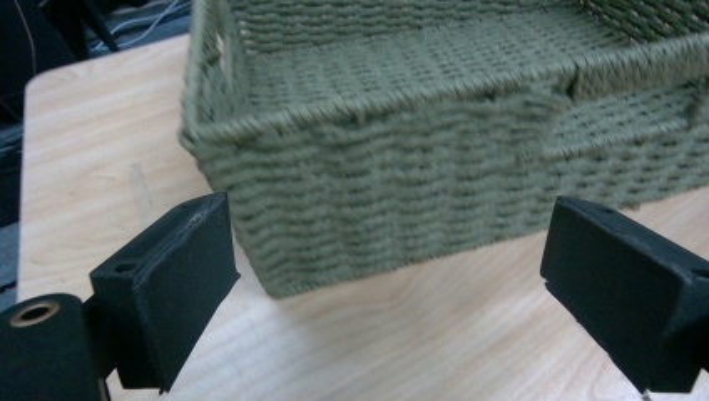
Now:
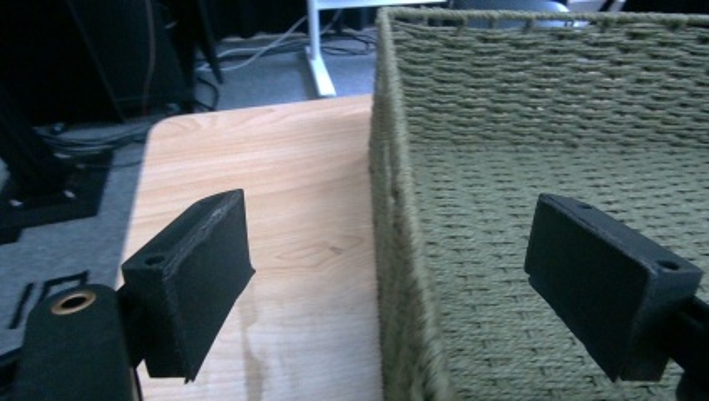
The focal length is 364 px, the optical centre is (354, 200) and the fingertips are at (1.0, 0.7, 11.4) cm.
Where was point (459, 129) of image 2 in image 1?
[314, 29]
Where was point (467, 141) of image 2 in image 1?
[325, 39]
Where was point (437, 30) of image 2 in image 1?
out of view
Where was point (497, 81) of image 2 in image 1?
out of view
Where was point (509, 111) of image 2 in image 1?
[351, 3]
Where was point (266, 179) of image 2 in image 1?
[150, 106]
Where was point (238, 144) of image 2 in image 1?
[118, 84]
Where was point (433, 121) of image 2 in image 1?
[289, 23]
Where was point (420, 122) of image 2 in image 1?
[279, 28]
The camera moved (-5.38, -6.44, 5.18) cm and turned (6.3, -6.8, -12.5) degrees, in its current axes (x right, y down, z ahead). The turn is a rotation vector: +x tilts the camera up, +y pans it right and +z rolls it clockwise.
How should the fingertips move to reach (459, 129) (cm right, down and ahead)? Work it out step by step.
Same point in image 1: (314, 29)
Lens distortion: small
Without the rotation = (314, 29) rotated by (-6.3, 6.8, 12.5) degrees = (390, 76)
Disparity in x = 390 - 459 = -69 px
Pixels from centre = 390 - 354 = 36 px
Depth = (focal length * move right - pixels from centre * move ahead) / disparity = (364 * (-5.38) - 36 * 5.18) / (-69) = (-1958.32 - 186.48) / (-69) = -2144.8 / (-69) = 31.1 cm
Right of the camera = (x - centre x) * depth / focal length = (459 - 354) * 31.1 / 364 = 9.0 cm
Down from the camera = (y - centre y) * depth / focal length = (129 - 200) * 31.1 / 364 = -6.1 cm
From the fingertips = (right, down, depth) - fingertips = (9.0, -6.1, 31.1) - (1.0, 0.7, 11.4) = (8.0, -6.8, 19.7) cm
Between the fingers? no
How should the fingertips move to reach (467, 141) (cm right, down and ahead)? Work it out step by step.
Same point in image 1: (325, 39)
Lens distortion: small
Without the rotation = (325, 39) rotated by (-6.3, 6.8, 12.5) degrees = (398, 86)
Disparity in x = 398 - 467 = -69 px
Pixels from centre = 398 - 354 = 44 px
Depth = (focal length * move right - pixels from centre * move ahead) / disparity = (364 * (-5.38) - 44 * 5.18) / (-69) = (-1958.32 - 227.92) / (-69) = -2186.24 / (-69) = 31.7 cm
Right of the camera = (x - centre x) * depth / focal length = (467 - 354) * 31.7 / 364 = 9.8 cm
Down from the camera = (y - centre y) * depth / focal length = (141 - 200) * 31.7 / 364 = -5.1 cm
From the fingertips = (right, down, depth) - fingertips = (9.8, -5.1, 31.7) - (1.0, 0.7, 11.4) = (8.8, -5.8, 20.3) cm
Between the fingers? no
